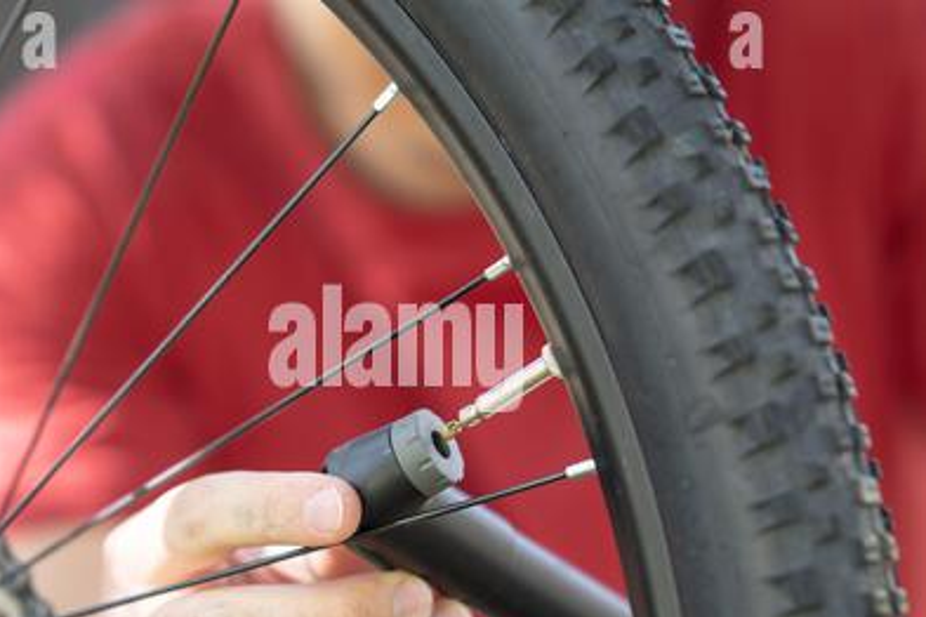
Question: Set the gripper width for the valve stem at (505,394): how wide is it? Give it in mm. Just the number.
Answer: 6

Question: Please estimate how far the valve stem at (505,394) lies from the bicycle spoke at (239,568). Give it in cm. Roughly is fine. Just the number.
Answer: 10

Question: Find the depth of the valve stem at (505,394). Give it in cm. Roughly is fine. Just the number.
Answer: 75

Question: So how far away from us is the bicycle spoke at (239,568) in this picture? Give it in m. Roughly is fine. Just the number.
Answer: 0.80

